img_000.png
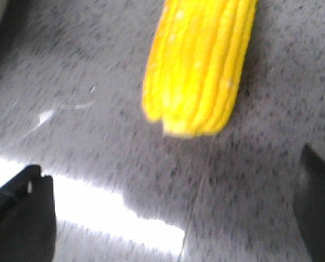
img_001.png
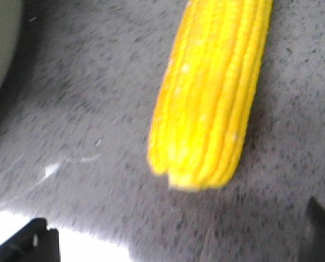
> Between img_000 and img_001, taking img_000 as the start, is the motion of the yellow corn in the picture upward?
no
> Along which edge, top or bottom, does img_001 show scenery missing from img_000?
top
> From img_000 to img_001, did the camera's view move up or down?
up
